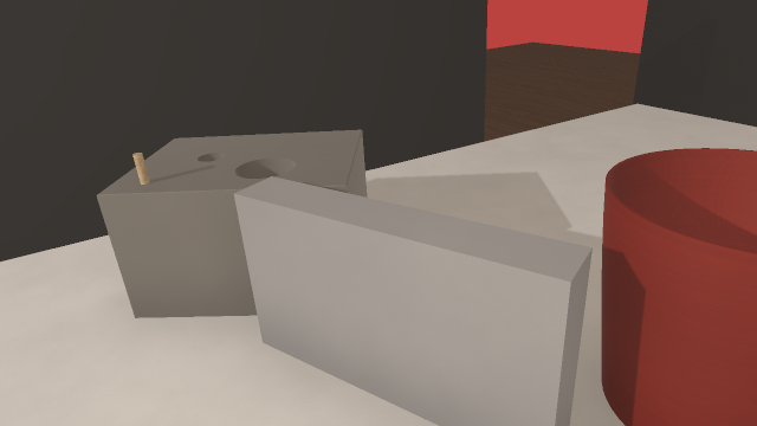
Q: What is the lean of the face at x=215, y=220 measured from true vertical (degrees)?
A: 0°
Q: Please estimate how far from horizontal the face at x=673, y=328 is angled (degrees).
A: 85°
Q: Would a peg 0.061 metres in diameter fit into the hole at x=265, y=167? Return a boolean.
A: false
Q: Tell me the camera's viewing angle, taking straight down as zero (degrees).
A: 65°
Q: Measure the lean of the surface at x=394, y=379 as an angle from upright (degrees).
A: 0°
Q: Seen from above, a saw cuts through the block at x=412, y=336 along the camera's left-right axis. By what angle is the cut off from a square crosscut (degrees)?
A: 54°
